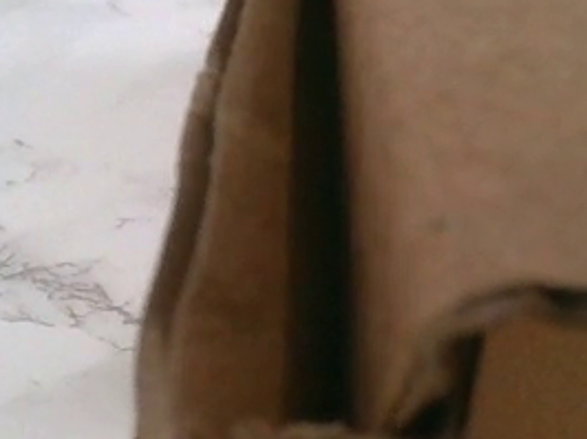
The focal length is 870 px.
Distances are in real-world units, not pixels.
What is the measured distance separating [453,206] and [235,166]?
0.018m

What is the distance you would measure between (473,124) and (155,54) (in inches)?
10.52

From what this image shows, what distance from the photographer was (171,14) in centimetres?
31.5

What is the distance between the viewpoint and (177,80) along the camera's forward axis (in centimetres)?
29.3

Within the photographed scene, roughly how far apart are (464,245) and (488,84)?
0.037 feet

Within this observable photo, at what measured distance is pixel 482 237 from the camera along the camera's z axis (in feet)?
0.135

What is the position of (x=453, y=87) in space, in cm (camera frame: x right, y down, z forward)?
(0.9, -0.7, 4.8)

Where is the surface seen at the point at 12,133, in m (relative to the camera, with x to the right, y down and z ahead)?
(-0.090, -0.027, 0.286)

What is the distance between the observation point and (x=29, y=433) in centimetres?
21.7

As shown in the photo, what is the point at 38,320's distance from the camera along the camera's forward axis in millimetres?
238

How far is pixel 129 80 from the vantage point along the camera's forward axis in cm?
29.5

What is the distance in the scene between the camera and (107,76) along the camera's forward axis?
0.298 metres

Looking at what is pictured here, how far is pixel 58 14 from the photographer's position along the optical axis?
0.322 m

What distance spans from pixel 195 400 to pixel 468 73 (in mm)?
23

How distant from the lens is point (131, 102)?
0.946 feet

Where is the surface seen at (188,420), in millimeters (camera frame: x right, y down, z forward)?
(-5, 11, 45)
